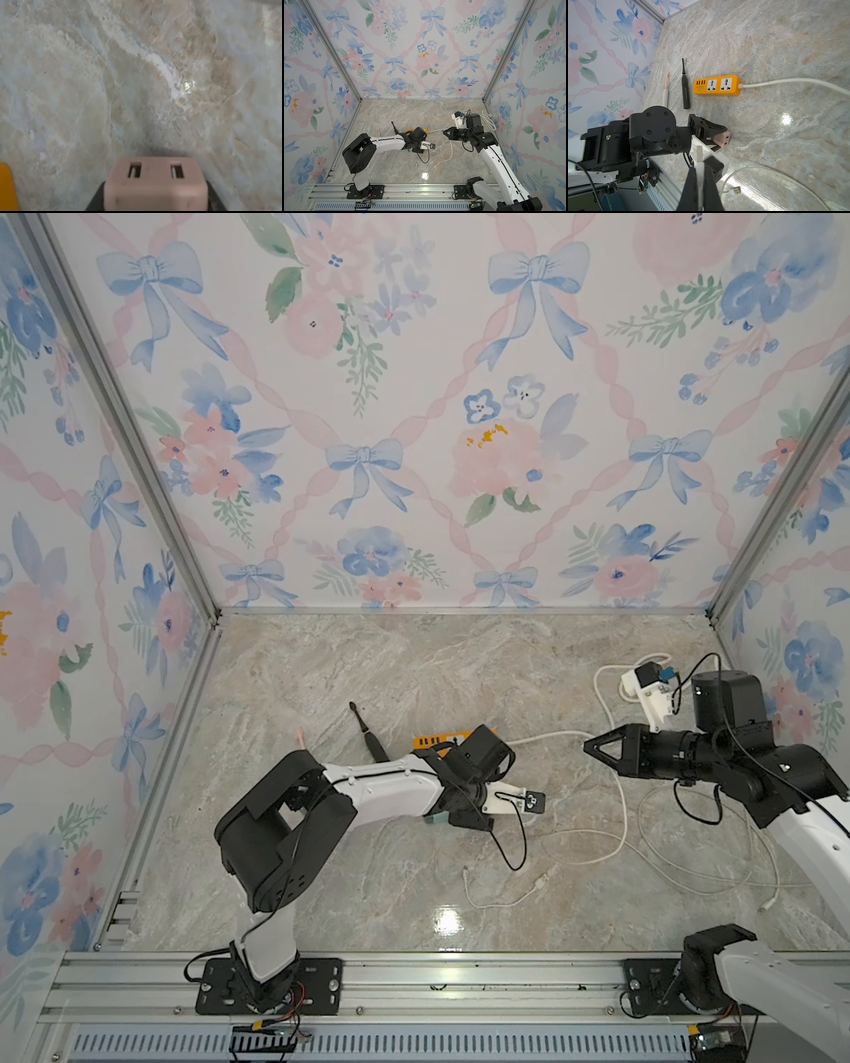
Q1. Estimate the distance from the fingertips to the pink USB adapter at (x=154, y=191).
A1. roughly 27 mm

